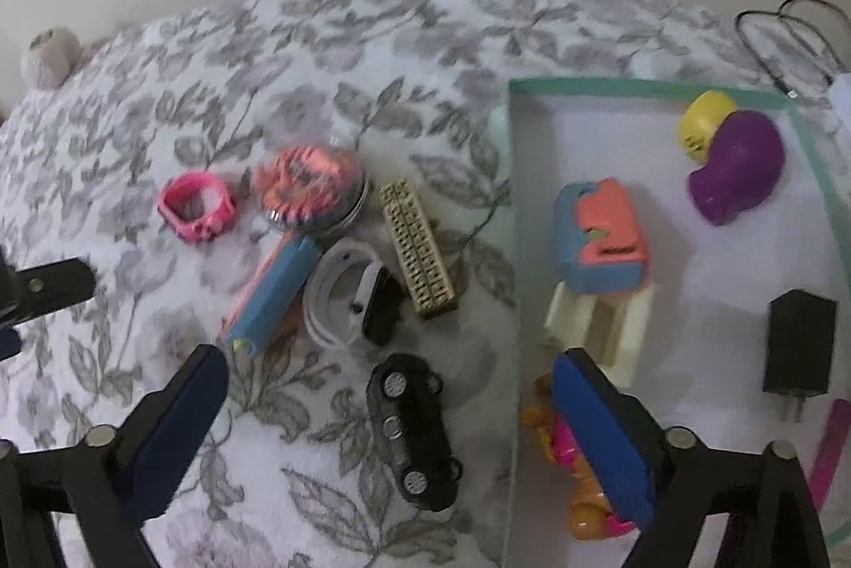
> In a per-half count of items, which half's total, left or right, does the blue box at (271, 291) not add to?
Right.
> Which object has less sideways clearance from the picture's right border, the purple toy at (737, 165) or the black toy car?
The purple toy.
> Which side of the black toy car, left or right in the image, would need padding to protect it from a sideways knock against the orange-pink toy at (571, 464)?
Right.
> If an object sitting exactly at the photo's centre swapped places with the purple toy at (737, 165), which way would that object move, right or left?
Right.
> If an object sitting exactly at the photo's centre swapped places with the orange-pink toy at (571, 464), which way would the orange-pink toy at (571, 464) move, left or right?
Left.
